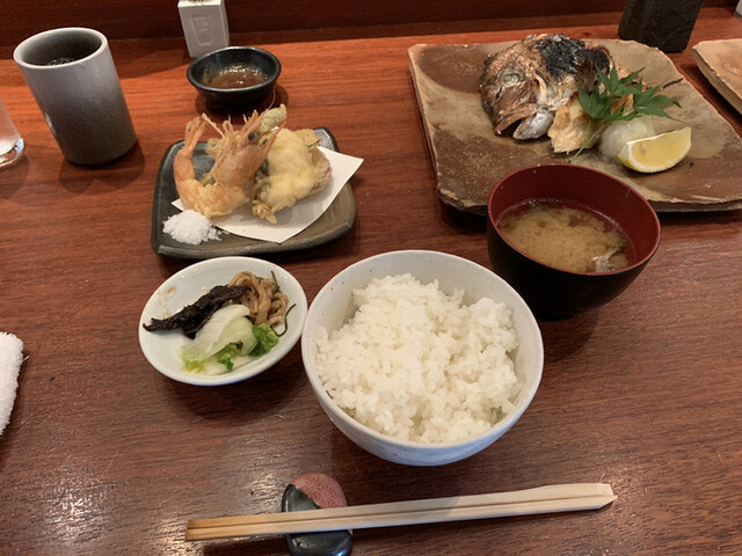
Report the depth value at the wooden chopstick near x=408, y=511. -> About 33.2cm.
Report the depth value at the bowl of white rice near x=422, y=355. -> About 35.0cm.
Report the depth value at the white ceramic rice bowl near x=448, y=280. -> About 38.9cm.
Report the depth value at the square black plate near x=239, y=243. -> About 47.0cm.
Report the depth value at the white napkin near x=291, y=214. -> About 49.4cm.
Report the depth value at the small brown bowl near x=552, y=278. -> About 37.3cm.
